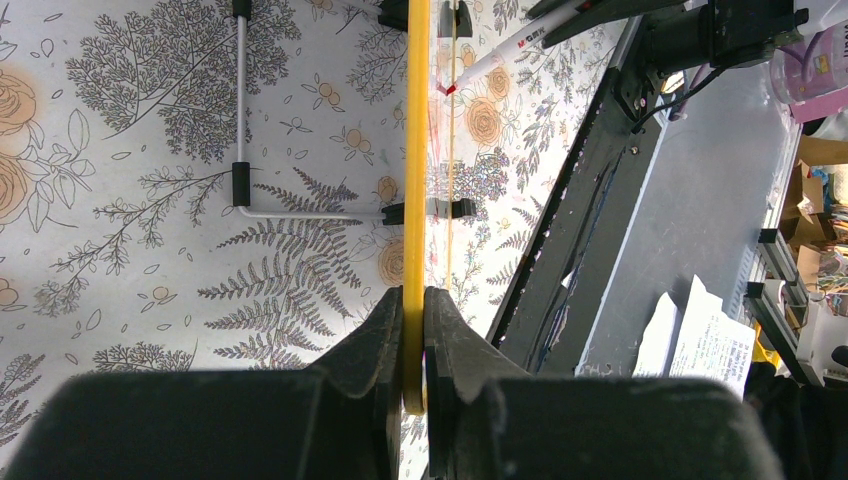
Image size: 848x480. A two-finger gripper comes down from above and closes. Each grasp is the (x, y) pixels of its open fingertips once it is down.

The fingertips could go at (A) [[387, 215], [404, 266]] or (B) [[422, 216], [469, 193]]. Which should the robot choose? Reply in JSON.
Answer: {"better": "B", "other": "misses"}

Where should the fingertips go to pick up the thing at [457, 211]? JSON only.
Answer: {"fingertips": [[446, 187], [451, 231]]}

